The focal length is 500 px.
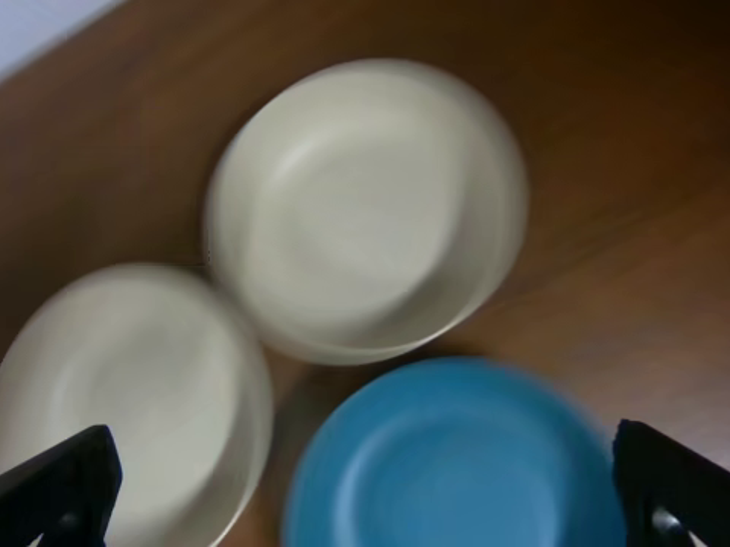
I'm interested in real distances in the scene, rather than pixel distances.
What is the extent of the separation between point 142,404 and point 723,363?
1.327ft

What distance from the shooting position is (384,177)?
1.245 ft

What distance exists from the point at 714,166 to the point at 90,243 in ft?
1.57

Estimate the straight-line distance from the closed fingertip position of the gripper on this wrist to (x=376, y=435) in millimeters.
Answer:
247

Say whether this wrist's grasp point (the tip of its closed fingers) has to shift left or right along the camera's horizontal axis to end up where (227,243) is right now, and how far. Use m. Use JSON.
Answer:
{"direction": "left", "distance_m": 0.098}

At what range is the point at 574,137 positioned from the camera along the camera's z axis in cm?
36.6

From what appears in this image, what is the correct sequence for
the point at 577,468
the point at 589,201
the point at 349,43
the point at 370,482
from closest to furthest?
the point at 577,468
the point at 370,482
the point at 589,201
the point at 349,43

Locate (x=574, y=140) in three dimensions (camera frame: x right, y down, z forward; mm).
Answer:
(154, -98, 365)

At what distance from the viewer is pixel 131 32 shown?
1.456 ft

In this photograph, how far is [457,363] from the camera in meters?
0.32

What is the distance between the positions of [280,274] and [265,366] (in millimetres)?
70

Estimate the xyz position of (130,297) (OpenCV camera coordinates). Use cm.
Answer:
(-17.3, 1.7, 35.8)

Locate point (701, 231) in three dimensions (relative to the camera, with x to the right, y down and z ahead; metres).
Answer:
(0.230, -0.029, 0.339)

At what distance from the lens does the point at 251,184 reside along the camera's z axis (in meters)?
0.37

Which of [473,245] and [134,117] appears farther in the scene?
[134,117]

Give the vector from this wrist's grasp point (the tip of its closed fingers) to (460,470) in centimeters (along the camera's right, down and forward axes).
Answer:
(6.5, 9.6, 23.3)

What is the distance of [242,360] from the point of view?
0.37m

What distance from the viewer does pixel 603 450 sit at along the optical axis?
0.977 ft

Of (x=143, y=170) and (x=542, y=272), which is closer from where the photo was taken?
(x=542, y=272)

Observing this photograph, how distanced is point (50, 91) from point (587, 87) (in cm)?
46.3

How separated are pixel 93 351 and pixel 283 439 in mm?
161

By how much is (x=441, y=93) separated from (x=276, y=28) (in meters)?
0.18

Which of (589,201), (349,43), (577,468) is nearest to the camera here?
(577,468)

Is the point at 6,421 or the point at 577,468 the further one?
the point at 6,421

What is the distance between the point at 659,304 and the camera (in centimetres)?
33.4

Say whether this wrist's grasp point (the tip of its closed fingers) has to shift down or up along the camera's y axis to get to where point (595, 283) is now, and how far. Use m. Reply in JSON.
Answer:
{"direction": "up", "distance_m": 0.028}

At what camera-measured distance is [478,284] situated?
0.35 metres
